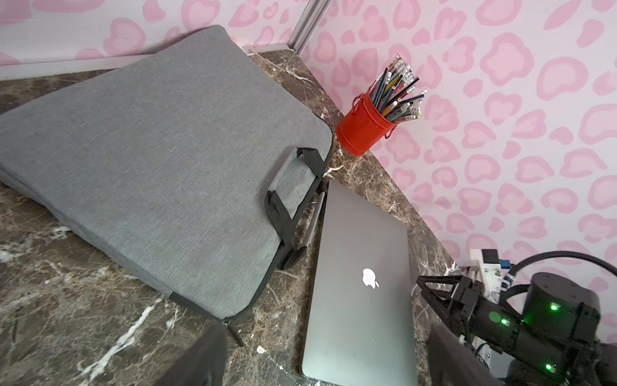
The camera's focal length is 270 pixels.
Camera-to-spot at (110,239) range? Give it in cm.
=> The spot at (110,239) lies at roughly 27.6 cm from the camera.
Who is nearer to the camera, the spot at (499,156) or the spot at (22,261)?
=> For the spot at (499,156) versus the spot at (22,261), closer to the camera is the spot at (22,261).
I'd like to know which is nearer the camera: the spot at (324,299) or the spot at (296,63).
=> Depth-wise, of the spot at (324,299) and the spot at (296,63), the nearer is the spot at (324,299).
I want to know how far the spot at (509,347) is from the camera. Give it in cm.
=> Measured from the camera, the spot at (509,347) is 36.1 cm away.
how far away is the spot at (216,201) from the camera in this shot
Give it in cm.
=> The spot at (216,201) is at a depth of 35.3 cm.
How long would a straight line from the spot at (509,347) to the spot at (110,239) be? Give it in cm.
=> The spot at (509,347) and the spot at (110,239) sit about 51.3 cm from each other.
